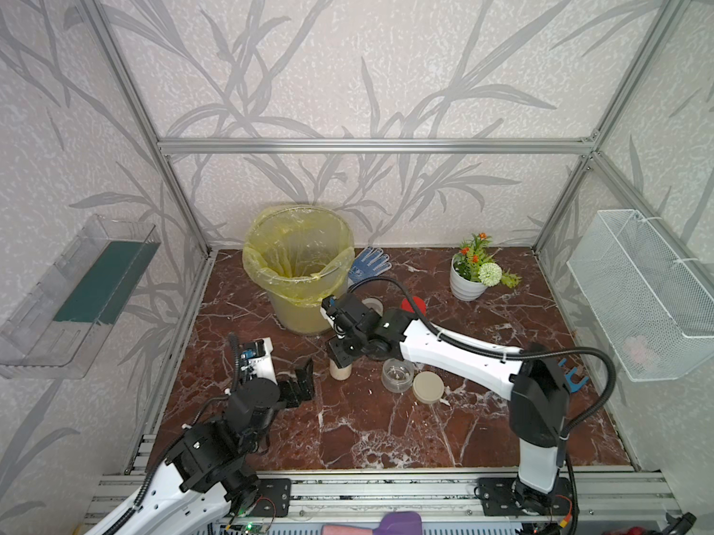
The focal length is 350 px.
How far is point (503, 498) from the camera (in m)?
0.752
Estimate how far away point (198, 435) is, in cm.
52.6
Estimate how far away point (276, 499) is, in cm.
74.3
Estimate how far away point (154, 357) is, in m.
0.986
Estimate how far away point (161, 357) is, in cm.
101.4
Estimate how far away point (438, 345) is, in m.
0.543
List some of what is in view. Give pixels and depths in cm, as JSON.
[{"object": "purple scoop pink handle", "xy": [396, 530], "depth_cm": 70.5}, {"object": "green circuit board", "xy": [251, 527], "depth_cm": 71.9}, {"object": "white pot artificial flowers", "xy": [471, 268], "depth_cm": 98.6}]
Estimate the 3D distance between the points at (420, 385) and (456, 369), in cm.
39.0
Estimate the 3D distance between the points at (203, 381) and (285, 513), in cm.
39.0
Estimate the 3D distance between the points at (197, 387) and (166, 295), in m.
0.310
